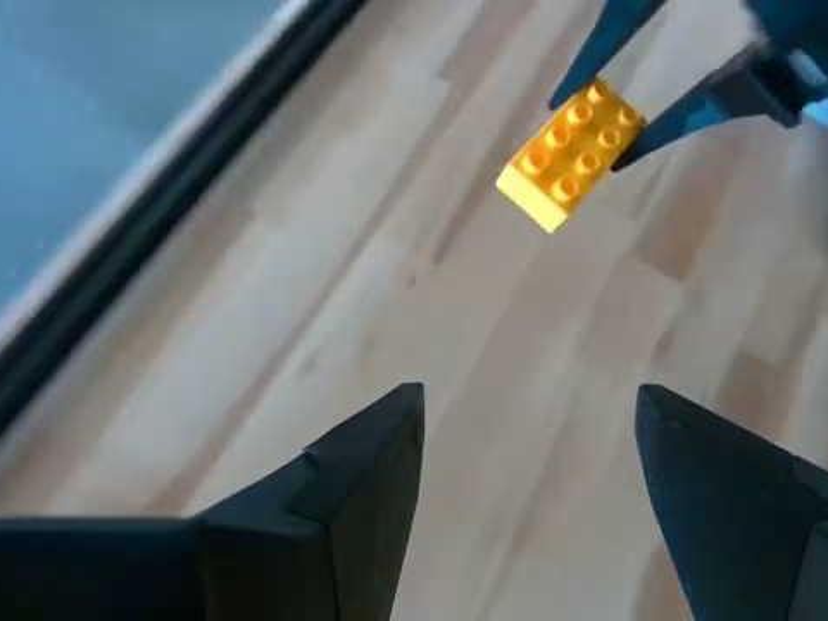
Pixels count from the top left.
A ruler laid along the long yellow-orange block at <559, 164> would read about 6.0 centimetres.
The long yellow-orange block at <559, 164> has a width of 2.9 centimetres.
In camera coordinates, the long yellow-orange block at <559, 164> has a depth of 21.4 centimetres.
